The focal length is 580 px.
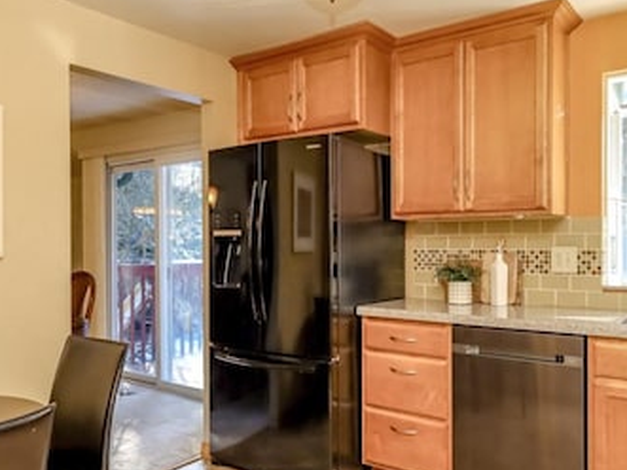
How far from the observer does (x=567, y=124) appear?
290 cm

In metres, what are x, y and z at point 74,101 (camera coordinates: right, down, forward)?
(-1.75, -0.97, 4.48)

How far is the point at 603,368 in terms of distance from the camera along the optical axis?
87.9 inches

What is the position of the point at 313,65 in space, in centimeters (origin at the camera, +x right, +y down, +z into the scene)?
(1, -91, 323)

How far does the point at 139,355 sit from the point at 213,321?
229 centimetres

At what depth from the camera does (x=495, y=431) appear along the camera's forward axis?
2.51m

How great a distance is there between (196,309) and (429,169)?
2.54 metres

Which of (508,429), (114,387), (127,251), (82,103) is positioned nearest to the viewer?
(114,387)

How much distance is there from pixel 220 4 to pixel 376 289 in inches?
62.7

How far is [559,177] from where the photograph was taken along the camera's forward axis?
2.81 metres

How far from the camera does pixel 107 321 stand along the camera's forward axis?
17.6 feet

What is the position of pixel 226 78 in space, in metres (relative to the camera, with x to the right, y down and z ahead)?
(-0.51, -0.91, 3.54)

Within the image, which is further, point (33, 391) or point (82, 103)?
point (82, 103)

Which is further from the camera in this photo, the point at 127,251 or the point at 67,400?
the point at 127,251

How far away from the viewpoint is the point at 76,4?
281 cm

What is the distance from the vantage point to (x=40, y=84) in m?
2.67

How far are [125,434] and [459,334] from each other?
2463mm

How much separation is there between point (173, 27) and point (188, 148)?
1.72 metres

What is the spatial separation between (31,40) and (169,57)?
0.73m

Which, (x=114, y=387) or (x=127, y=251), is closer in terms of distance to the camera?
(x=114, y=387)

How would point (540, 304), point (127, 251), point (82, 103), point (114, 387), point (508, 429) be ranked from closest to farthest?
point (114, 387), point (508, 429), point (540, 304), point (82, 103), point (127, 251)

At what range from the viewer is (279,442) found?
2998mm

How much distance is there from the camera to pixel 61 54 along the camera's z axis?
2759 mm
